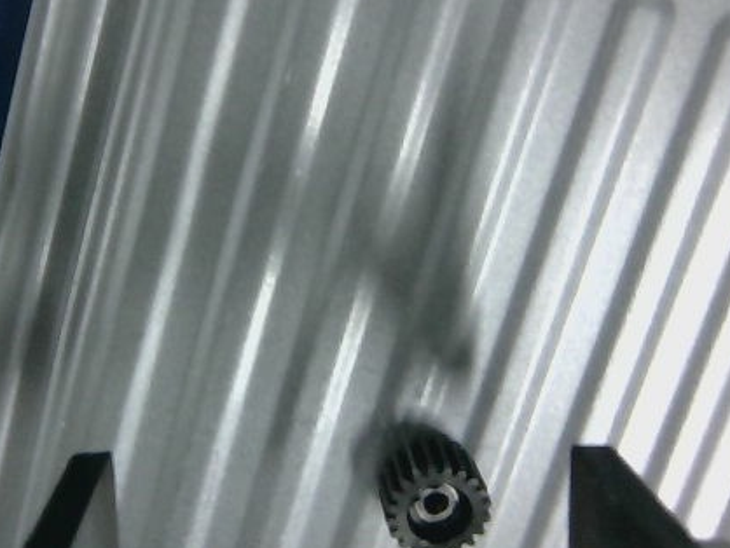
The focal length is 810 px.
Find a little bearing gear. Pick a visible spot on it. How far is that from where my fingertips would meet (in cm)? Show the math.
Where the fingertips would meet: pixel (337, 473), depth ≈ 16.0 cm
Little bearing gear: pixel (435, 496), depth ≈ 16.6 cm
Forward = object depth − fingertip depth = 16.6 − 16.0 = 0.6 cm
Right of the fingertips ≈ 2.0 cm
Down from the fingertips ≈ 0.7 cm
Straight-line distance = √(forward² + right² + down²) = √(0.6² + 2.0² + 0.7²) = 2.2 cm
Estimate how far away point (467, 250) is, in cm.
16.2
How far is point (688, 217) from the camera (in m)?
0.162
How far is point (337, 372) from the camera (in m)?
0.167
